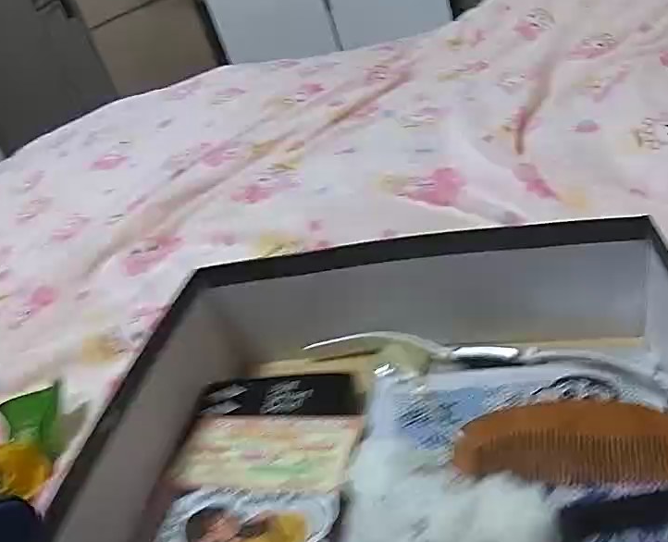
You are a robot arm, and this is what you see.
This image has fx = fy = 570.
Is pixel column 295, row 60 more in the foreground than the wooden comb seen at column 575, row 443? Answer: No
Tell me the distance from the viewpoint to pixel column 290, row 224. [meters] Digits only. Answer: 0.592
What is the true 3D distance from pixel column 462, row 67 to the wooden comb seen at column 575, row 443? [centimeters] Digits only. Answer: 78.1
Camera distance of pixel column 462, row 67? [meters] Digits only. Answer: 0.898
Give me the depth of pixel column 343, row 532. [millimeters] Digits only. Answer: 243
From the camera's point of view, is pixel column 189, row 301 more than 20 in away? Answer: No
